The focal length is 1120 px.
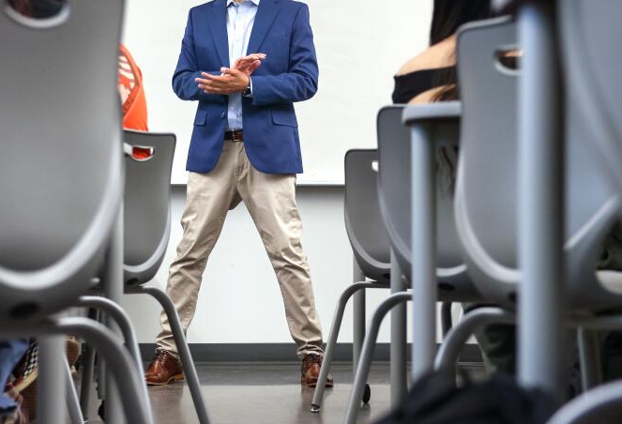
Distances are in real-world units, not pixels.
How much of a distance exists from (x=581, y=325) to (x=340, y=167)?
363 cm

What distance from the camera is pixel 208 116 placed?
4.38m

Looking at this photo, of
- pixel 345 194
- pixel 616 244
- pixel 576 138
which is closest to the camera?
pixel 576 138

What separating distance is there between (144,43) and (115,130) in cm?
384

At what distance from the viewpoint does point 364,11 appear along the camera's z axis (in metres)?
5.09

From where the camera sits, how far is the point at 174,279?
4.38m

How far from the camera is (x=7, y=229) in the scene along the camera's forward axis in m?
1.12

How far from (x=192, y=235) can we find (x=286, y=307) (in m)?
0.46

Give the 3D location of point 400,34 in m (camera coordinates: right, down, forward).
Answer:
(0.40, -0.80, 5.10)

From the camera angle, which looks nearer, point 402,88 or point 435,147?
point 435,147

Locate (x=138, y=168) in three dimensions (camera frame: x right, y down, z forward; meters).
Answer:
(-0.45, -0.11, 2.94)

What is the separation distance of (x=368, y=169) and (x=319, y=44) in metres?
1.69

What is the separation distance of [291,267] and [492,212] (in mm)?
2798

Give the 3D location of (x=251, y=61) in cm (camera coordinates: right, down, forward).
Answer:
(-22, -57, 422)

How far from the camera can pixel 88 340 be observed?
1173 millimetres

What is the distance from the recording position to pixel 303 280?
4.41 metres

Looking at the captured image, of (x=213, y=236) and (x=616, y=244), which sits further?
(x=213, y=236)

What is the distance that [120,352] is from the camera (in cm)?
118

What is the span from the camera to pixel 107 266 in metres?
2.43

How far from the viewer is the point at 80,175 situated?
47.8 inches

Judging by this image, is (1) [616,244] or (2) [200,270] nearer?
(1) [616,244]

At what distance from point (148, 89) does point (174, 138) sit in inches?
79.8

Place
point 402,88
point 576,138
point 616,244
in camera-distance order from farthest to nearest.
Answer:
point 402,88
point 616,244
point 576,138
